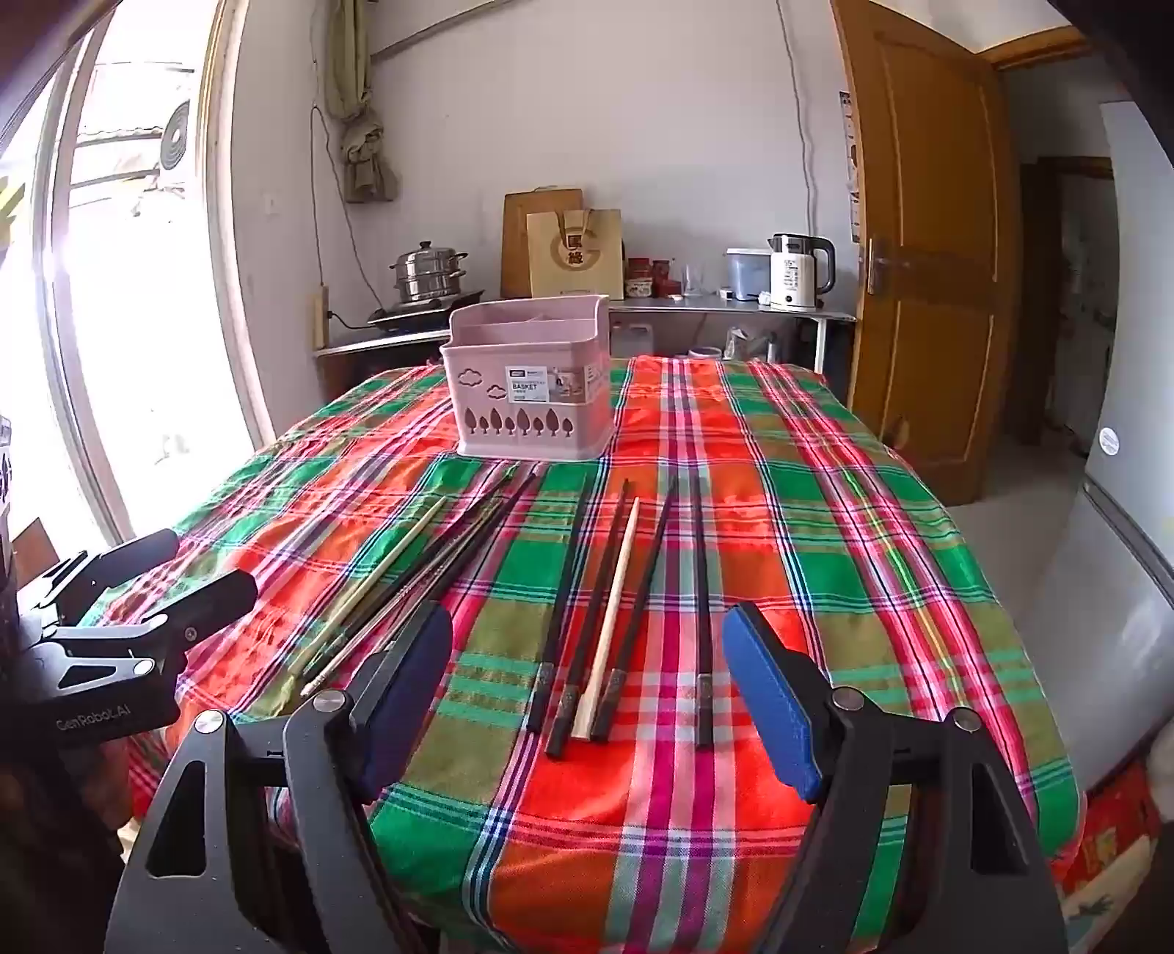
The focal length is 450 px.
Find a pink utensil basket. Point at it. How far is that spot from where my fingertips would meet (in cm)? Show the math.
Where the fingertips would meet: at (586, 616), depth ~ 12.9 cm
Pink utensil basket: at (527, 369), depth ~ 37.7 cm
Ahead = object depth - fingertip depth = 37.7 - 12.9 = 24.8 cm
Right of the fingertips ~ -4.9 cm
Down from the fingertips ~ -14.2 cm
Total distance = sqrt(ahead**2 + right**2 + down**2) = sqrt(24.8**2 + (-4.9)**2 + (-14.2)**2) = 29.0 cm
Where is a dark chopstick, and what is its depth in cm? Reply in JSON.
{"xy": [601, 726], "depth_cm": 17.9}
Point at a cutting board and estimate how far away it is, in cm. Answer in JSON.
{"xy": [544, 200], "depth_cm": 146.3}
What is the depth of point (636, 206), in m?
1.457
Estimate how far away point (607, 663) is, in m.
0.213
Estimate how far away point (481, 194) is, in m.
1.494
